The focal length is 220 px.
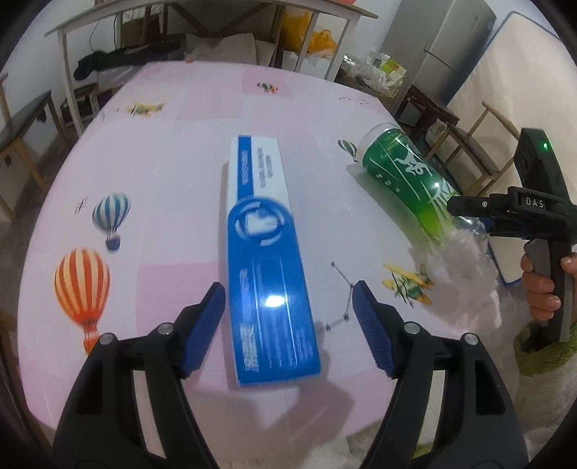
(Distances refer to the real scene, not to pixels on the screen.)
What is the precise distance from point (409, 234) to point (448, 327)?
114 millimetres

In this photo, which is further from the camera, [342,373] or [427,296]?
[427,296]

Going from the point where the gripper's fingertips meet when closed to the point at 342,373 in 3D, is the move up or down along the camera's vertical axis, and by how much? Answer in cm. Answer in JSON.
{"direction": "down", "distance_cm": 6.8}

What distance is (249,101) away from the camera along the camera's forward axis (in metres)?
0.305

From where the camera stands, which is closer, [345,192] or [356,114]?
[345,192]

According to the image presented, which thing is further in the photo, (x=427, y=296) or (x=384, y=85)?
(x=384, y=85)

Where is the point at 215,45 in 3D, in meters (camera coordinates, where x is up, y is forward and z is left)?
(0.955, 0.803, 0.383)

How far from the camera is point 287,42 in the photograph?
1.176 meters

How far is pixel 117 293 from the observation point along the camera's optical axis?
121 mm

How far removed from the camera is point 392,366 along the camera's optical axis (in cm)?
6.1

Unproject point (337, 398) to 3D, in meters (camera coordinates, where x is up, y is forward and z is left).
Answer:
(-0.119, 0.121, -0.034)

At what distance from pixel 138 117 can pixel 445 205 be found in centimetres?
40.2

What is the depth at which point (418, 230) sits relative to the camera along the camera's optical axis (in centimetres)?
23.3

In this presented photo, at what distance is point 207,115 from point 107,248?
216 millimetres

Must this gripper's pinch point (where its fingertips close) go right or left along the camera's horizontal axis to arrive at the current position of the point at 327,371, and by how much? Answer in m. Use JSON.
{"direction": "right", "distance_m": 0.027}

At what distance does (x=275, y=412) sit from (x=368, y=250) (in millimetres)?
157

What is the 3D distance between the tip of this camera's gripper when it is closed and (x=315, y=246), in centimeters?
6.4

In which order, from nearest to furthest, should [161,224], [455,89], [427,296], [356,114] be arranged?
1. [161,224]
2. [427,296]
3. [356,114]
4. [455,89]

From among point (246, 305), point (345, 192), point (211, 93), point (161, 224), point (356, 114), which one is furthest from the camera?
point (356, 114)

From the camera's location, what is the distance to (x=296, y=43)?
1.160 metres

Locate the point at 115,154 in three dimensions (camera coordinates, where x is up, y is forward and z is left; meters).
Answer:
(0.088, 0.188, 0.204)

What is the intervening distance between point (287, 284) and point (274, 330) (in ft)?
0.094

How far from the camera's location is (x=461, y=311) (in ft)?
0.603

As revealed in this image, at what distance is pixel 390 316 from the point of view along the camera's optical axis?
8.1 cm

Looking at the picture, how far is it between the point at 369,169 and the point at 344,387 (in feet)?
0.729

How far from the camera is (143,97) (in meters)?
0.267

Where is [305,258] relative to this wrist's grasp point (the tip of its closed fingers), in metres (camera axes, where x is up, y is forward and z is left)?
(0.012, 0.048, -0.013)
